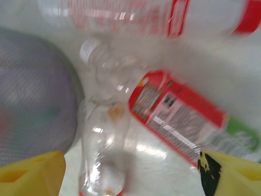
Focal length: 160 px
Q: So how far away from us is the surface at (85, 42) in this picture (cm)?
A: 21.6 cm
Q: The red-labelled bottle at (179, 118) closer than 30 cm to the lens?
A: yes
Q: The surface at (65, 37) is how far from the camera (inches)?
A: 8.9 in
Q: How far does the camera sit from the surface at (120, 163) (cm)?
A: 24.0 cm
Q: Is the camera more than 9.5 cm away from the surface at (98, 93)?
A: yes
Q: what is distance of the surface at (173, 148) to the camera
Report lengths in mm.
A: 148 mm
